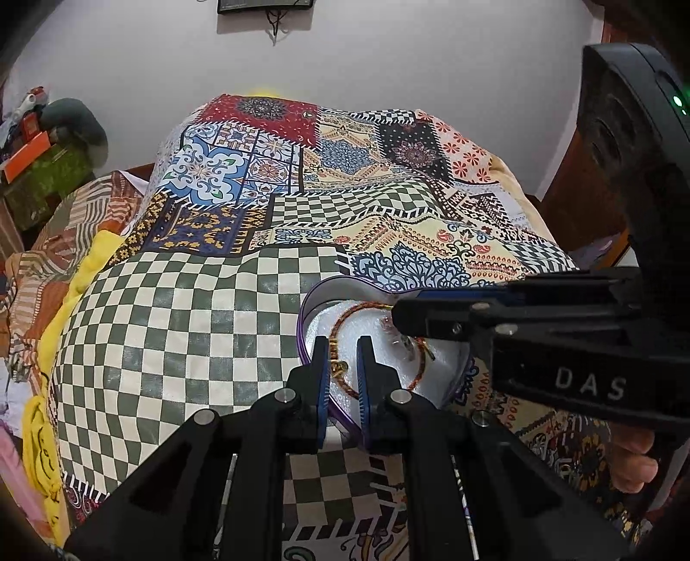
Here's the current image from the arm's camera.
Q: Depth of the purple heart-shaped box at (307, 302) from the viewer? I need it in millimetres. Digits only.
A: 142
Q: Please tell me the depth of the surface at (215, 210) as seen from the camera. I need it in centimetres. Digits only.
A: 26.3
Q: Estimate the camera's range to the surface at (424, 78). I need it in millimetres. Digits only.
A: 1002
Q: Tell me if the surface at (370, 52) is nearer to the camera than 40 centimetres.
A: Nope.
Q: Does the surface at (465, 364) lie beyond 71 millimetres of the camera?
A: Yep.
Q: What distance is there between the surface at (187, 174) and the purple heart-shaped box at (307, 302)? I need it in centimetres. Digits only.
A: 28.2
